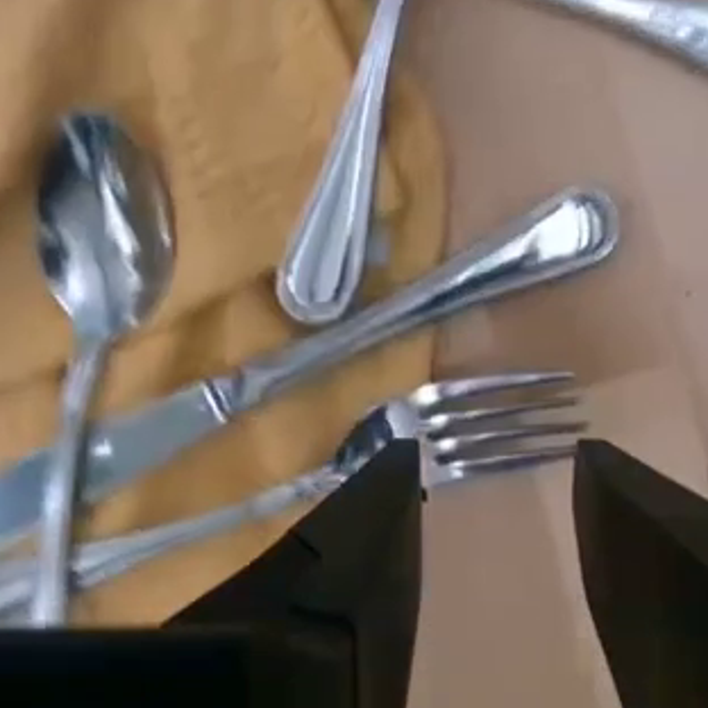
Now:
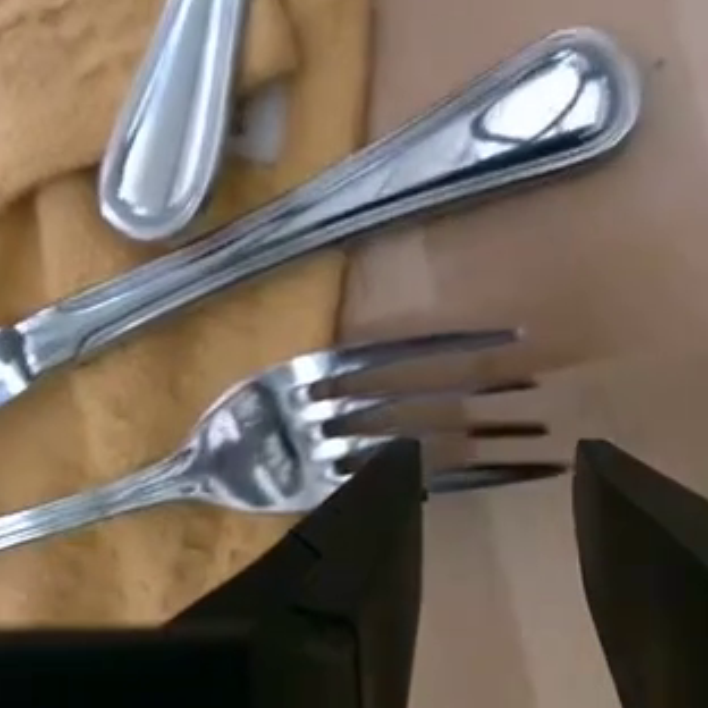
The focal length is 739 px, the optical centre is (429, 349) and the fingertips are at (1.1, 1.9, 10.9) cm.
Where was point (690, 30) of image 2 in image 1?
[648, 184]
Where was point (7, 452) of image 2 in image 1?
[205, 469]
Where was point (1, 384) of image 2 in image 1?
[206, 423]
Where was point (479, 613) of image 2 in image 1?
[532, 547]
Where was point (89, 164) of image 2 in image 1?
[263, 274]
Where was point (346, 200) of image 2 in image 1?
[441, 293]
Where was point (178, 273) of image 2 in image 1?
[330, 343]
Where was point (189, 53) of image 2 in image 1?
[338, 200]
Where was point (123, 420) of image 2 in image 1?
[290, 441]
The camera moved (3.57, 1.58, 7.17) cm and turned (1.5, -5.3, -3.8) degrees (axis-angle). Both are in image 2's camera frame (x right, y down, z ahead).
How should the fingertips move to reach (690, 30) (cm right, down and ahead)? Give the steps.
In image 1: (648, 184)
Lens distortion: small
Without the rotation = (648, 184) rotated by (-1.5, 5.3, 3.8) degrees = (734, 217)
Parallax in y = 217 - 30 = 187 px
Pixels from centre = 217 - 349 = -132 px
Depth = (focal length · move down - pixels from centre · move ahead) / parallax = (739 · 1.58 - (-132) · 7.17) / 187 = (1167.62 - (-946.44)) / 187 = 2114.06 / 187 = 11.3 cm
Right of the camera = (x - centre x) · depth / focal length = (690 - 429) · 11.3 / 739 = 4.0 cm
Down from the camera = (y - centre y) · depth / focal length = (30 - 349) · 11.3 / 739 = -4.9 cm
Offset = (right, down, depth) - fingertips = (4.0, -4.9, 11.3) - (1.1, 1.9, 10.9) = (2.9, -6.8, 0.4) cm
If I closed now, would that point be between the fingertips? no
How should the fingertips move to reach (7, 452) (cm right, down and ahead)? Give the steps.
In image 1: (205, 469)
Lens distortion: small
Without the rotation = (205, 469) rotated by (-1.5, 5.3, 3.8) degrees = (269, 473)
Parallax in x = 269 - 7 = 262 px
Pixels from centre = 269 - 429 = -160 px
Depth = (focal length · move right - pixels from centre · move ahead) / parallax = (739 · 3.57 - (-160) · 7.17) / 262 = (2638.23 - (-1147.2)) / 262 = 3785.43 / 262 = 14.4 cm
Right of the camera = (x - centre x) · depth / focal length = (7 - 429) · 14.4 / 739 = -8.2 cm
Down from the camera = (y - centre y) · depth / focal length = (452 - 349) · 14.4 / 739 = 2.0 cm
Offset = (right, down, depth) - fingertips = (-8.2, 2.0, 14.4) - (1.1, 1.9, 10.9) = (-9.3, 0.1, 3.5) cm
If I closed now, would that point be between the fingertips? no
